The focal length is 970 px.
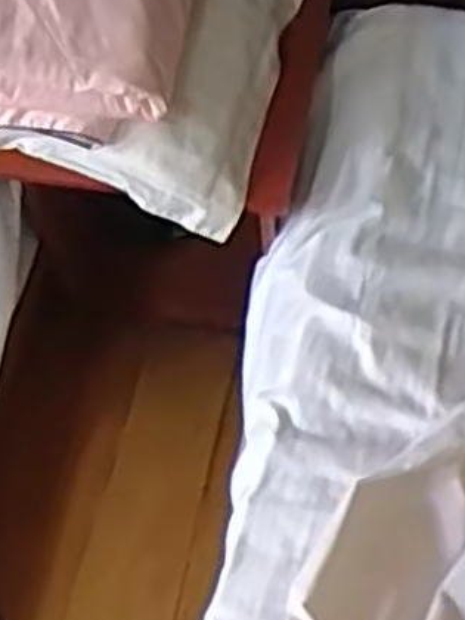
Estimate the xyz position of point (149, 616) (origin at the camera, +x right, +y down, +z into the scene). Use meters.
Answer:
(-0.135, 0.485, 1.615)

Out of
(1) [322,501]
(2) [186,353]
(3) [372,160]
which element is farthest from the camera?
(2) [186,353]

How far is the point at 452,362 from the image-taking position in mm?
1161

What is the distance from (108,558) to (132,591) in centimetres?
6.3

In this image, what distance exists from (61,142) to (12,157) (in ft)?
0.297

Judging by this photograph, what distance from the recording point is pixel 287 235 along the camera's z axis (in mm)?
1269

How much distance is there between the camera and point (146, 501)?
165.3cm

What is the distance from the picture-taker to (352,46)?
54.46 inches

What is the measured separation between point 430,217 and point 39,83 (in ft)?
1.686

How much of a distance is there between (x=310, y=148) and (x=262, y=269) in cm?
19.0

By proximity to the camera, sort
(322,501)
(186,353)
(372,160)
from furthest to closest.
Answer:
1. (186,353)
2. (372,160)
3. (322,501)

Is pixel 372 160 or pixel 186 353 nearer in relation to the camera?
pixel 372 160

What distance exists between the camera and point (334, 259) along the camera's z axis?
121.2 cm

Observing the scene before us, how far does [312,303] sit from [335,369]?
0.094 m

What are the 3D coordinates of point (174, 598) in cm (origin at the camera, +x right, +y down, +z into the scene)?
(-9.5, 45.9, 162.3)

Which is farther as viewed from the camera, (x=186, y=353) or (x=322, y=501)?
(x=186, y=353)

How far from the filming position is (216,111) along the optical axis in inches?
47.51

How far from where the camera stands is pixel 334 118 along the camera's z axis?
1330mm

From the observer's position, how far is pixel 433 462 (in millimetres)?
1054

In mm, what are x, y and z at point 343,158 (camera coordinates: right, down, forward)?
(146, -201, 1286)

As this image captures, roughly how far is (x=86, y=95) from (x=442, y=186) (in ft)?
1.533

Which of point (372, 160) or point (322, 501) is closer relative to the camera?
point (322, 501)

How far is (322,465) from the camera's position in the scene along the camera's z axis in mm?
1118
